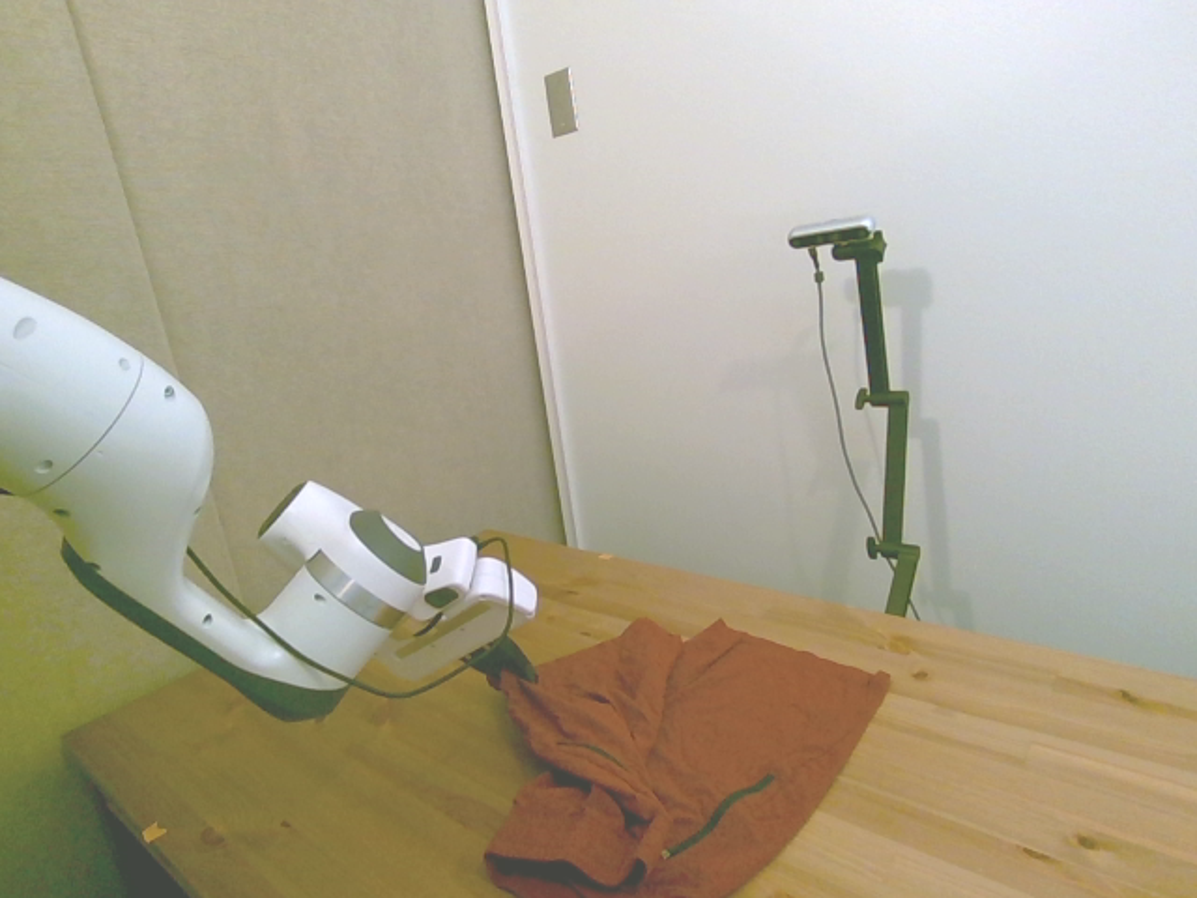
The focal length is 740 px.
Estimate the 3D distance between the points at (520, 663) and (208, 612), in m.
0.362
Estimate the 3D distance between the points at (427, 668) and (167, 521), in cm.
39.6
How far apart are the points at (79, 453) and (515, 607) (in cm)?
41.1
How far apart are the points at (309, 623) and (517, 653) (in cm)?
28.2
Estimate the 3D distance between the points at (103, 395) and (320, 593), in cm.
23.4
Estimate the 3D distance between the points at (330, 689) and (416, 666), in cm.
21.1
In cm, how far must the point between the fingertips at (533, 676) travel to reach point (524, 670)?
3.1
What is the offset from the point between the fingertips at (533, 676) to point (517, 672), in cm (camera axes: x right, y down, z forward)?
-1.7, -1.1, -2.4
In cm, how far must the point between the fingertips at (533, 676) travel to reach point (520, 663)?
3.9
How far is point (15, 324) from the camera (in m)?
0.402
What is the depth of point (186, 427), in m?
0.474
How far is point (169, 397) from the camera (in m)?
0.469
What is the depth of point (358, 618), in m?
0.600
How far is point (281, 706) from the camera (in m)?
0.583
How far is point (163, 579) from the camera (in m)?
0.500
